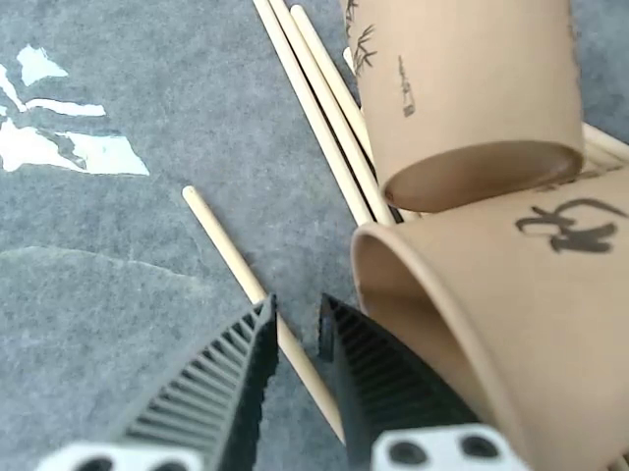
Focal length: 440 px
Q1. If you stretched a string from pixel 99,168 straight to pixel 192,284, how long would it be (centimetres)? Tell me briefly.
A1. About 5.8 cm apart.

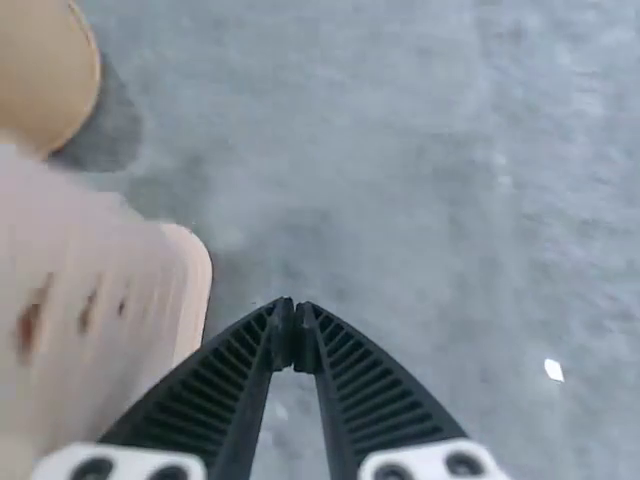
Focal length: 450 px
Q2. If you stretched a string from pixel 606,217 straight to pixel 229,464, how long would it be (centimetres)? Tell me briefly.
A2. About 17.8 cm apart.

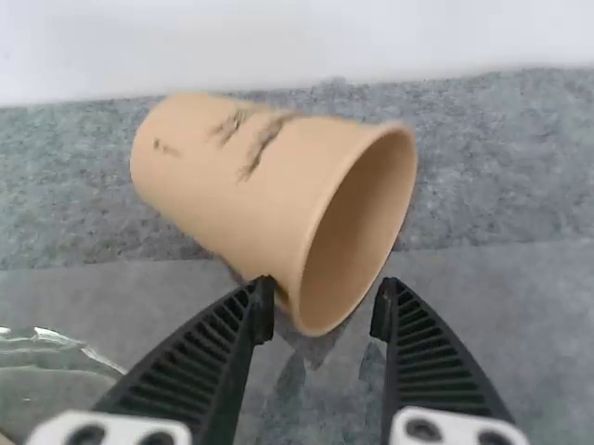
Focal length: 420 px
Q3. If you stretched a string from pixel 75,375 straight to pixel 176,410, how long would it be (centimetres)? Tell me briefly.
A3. About 10.7 cm apart.

